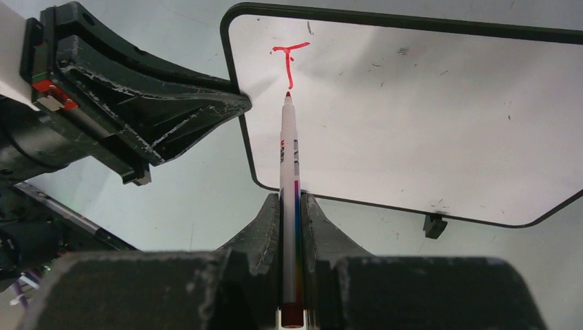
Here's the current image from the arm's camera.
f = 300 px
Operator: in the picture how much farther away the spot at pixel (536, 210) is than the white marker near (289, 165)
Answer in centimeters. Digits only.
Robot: 12.9
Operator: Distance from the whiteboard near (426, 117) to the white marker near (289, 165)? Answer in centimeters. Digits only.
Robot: 12.9
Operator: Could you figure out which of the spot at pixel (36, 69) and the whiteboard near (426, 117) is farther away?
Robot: whiteboard near (426, 117)
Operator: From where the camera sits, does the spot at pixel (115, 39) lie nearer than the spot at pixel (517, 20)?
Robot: yes
